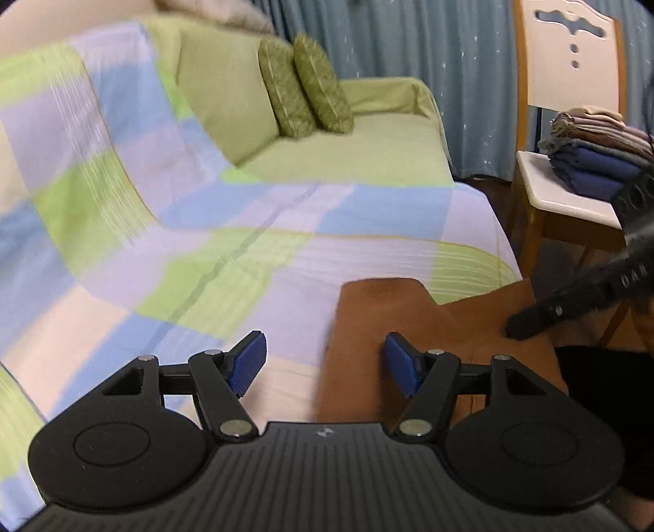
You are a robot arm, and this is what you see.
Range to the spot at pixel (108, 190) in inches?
14.5

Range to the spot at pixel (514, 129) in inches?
46.0

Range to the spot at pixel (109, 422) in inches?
1.9

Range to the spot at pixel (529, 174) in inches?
21.9

